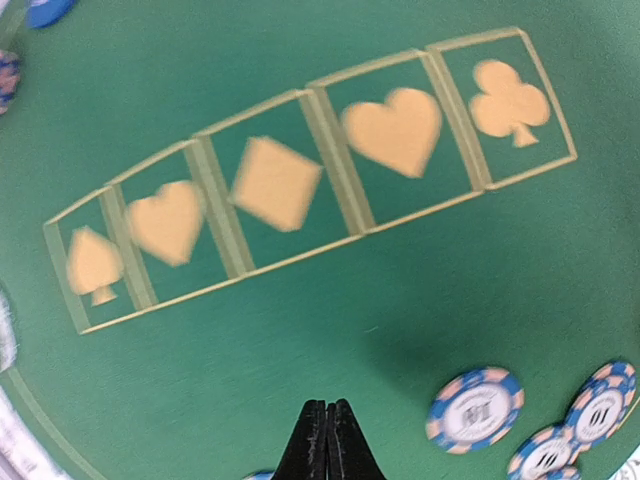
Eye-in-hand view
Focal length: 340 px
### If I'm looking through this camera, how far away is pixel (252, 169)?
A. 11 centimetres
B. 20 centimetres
A

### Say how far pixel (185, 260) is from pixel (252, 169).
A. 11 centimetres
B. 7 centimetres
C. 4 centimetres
C

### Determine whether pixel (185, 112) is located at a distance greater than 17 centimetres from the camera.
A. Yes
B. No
B

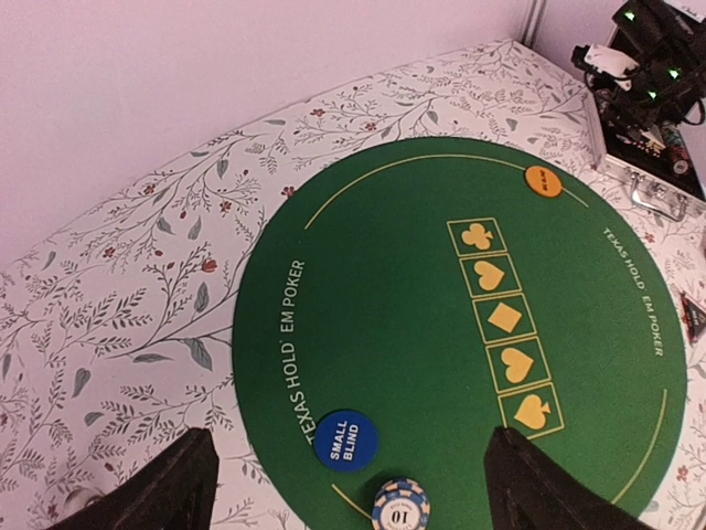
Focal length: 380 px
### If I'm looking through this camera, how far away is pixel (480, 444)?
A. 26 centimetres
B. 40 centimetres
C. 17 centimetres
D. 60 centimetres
A

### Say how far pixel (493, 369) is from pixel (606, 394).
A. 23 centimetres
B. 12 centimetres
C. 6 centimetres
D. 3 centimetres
B

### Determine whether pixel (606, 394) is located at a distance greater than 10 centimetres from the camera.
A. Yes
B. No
A

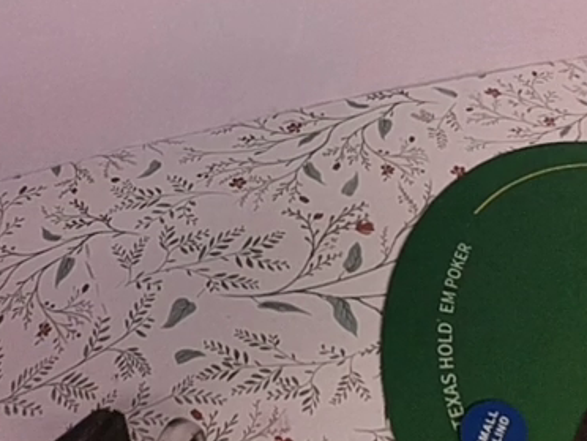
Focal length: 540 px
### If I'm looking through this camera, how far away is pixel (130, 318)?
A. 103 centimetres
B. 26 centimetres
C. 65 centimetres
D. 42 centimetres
D

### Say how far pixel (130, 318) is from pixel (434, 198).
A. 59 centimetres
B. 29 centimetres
B

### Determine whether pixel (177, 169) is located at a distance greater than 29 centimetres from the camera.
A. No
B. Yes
B

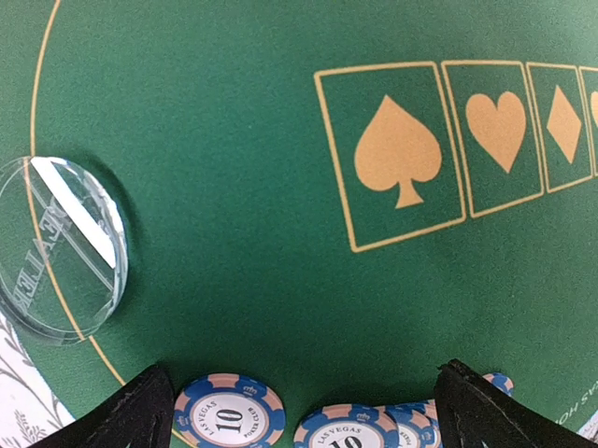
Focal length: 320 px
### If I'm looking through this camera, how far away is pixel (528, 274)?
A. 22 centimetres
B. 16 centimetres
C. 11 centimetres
C

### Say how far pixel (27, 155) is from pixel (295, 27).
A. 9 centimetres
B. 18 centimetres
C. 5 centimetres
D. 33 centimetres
A

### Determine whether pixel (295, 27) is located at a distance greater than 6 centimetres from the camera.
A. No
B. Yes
B

